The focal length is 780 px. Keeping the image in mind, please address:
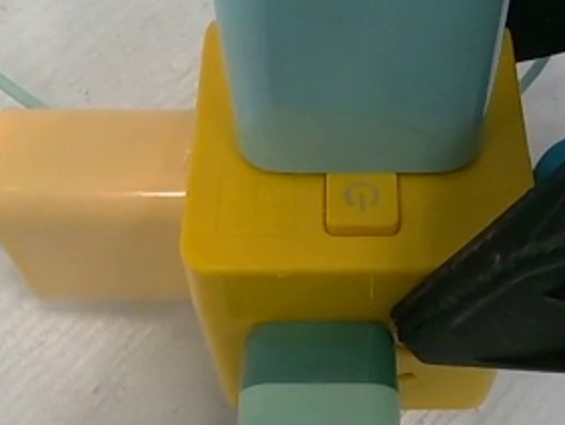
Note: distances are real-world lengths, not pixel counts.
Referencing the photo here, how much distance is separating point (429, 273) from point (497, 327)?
0.049ft

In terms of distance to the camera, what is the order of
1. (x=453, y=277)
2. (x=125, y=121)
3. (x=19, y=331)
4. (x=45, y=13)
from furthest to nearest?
(x=45, y=13) → (x=19, y=331) → (x=125, y=121) → (x=453, y=277)

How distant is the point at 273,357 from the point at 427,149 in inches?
1.67

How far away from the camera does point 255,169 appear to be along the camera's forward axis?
134mm

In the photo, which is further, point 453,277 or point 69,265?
point 69,265

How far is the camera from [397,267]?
0.123m

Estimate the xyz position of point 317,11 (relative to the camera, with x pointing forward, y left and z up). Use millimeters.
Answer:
(111, -5, 27)

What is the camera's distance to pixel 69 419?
0.186 meters

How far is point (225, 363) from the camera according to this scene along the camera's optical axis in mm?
146

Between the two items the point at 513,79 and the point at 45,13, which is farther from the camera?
the point at 45,13

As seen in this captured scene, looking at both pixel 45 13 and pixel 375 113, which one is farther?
pixel 45 13

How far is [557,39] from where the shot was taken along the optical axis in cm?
16.0

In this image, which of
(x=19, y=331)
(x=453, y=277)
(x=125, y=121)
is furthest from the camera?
(x=19, y=331)

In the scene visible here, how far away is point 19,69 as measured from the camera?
205 millimetres

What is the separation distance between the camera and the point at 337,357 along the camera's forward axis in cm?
12.8

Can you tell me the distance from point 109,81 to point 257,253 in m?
0.099

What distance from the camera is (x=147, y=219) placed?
15.6 centimetres

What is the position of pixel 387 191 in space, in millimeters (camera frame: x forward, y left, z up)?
(129, -17, 3)

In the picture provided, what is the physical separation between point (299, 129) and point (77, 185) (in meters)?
0.051

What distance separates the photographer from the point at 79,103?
20.6cm

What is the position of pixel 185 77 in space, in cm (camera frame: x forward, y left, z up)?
(21.4, 2.5, 3.4)

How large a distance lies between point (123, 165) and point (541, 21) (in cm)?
8.7

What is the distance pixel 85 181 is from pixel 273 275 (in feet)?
0.162
